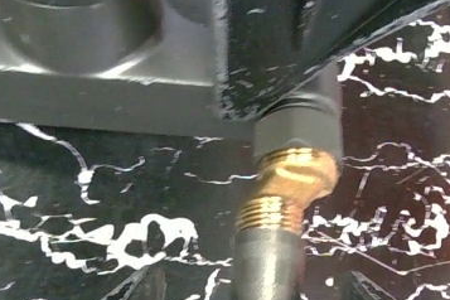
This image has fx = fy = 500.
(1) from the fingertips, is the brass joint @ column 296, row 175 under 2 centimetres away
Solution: No
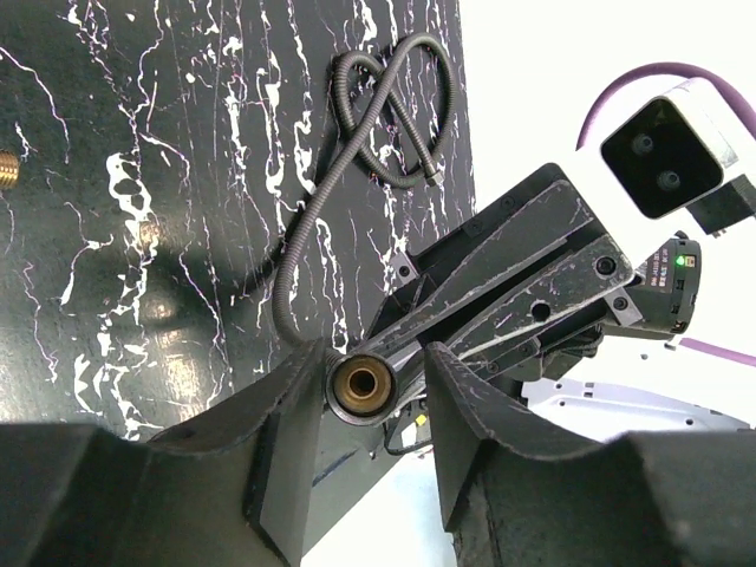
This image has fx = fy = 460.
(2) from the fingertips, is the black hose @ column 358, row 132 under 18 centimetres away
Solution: No
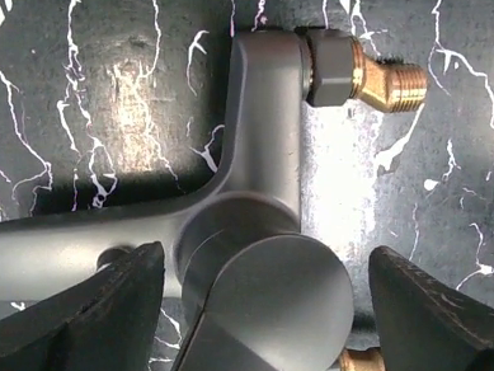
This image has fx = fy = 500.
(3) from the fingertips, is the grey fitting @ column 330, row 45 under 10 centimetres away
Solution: Yes
